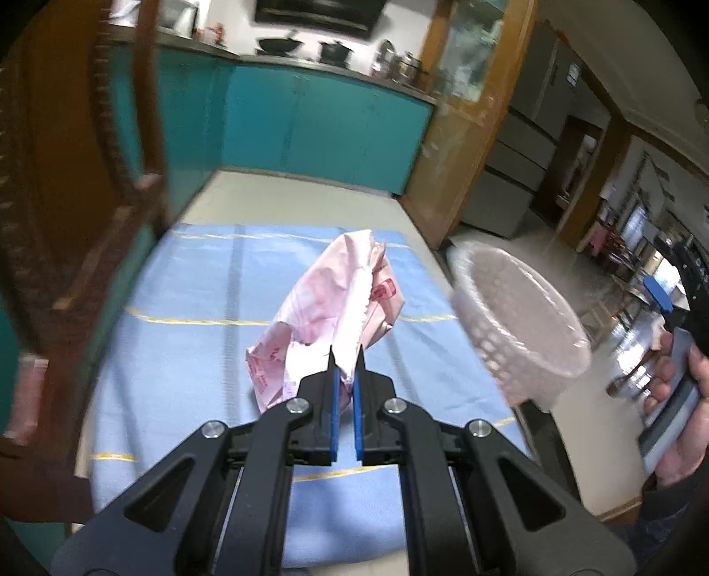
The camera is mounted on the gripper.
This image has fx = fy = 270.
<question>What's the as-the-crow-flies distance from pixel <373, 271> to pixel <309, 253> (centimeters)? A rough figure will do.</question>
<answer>About 25 cm, straight-line.</answer>
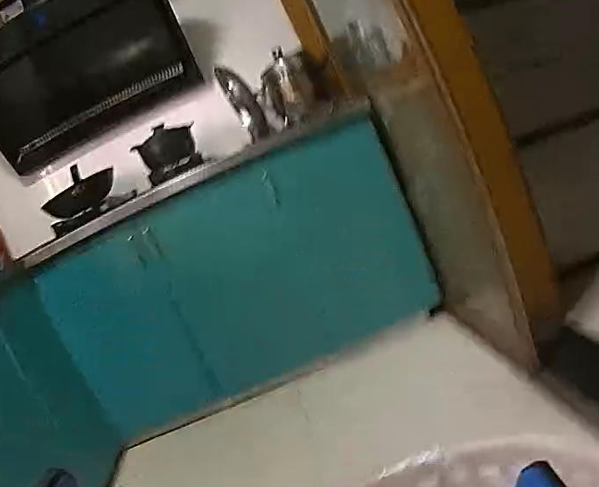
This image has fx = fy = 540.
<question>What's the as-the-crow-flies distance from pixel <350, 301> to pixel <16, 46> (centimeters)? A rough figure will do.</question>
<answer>About 168 cm, straight-line.</answer>
